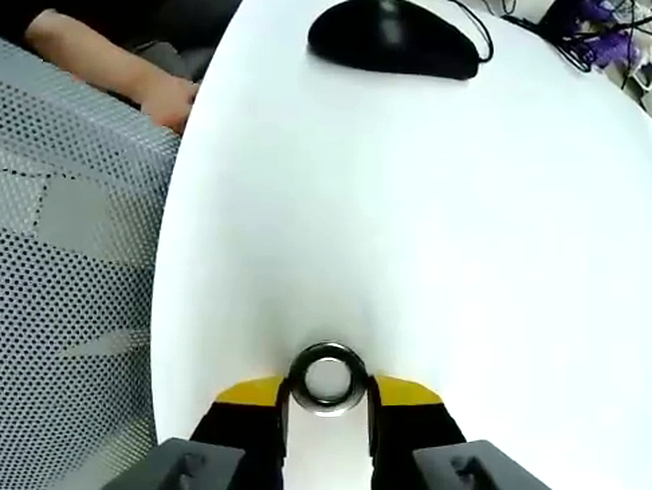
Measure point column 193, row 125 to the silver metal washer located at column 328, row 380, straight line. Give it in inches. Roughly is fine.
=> 6 in
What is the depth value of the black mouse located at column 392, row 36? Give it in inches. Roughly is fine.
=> 5 in
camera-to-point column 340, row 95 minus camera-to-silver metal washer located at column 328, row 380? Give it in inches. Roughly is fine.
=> 1 in
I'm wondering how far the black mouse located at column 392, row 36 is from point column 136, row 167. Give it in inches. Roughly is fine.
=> 7 in
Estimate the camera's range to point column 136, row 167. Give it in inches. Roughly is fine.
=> 5 in
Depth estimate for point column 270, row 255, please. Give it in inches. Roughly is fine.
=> 5 in
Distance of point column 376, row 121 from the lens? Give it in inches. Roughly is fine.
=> 6 in
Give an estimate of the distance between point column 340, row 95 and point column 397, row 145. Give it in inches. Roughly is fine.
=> 2 in
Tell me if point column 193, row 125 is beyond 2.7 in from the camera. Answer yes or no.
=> yes
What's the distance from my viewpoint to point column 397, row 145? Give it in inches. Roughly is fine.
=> 6 in
